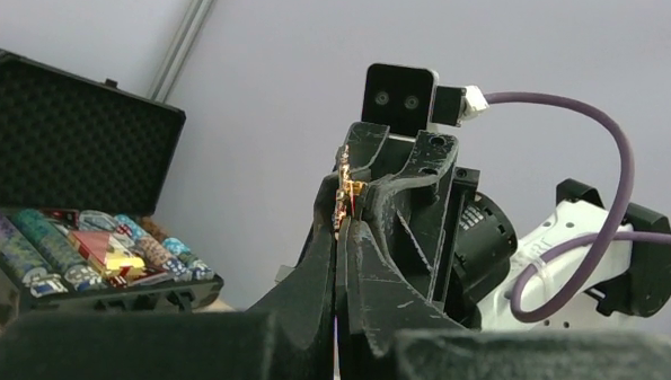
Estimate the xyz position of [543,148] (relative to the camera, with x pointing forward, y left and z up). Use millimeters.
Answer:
(763, -329, 67)

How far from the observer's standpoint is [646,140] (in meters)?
0.73

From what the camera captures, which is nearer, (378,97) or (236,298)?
(236,298)

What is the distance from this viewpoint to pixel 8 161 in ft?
2.17

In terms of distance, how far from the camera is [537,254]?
39.3cm

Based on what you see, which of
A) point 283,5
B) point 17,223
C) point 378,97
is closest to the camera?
point 378,97

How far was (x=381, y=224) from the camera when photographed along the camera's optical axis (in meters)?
0.17

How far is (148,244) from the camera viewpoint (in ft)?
2.55

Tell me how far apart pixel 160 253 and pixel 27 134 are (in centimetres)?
25.1

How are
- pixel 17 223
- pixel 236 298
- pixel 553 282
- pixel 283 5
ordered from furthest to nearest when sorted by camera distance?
pixel 283 5
pixel 17 223
pixel 553 282
pixel 236 298

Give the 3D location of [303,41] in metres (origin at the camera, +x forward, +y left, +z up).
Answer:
(0.868, 0.057, 0.268)

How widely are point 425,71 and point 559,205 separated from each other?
0.23 metres

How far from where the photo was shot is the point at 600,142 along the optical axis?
0.74 metres

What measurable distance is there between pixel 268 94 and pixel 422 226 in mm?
705

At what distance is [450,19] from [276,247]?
49.8cm

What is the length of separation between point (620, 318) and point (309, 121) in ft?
1.88

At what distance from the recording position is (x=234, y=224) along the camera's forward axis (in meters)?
0.91

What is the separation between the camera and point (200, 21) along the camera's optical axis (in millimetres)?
920

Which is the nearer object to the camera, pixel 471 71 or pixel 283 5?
pixel 471 71

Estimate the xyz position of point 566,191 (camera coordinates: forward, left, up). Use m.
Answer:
(0.448, -0.215, -0.001)

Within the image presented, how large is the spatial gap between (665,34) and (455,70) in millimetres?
317

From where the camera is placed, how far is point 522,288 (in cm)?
37.6

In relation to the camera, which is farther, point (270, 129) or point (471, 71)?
point (270, 129)
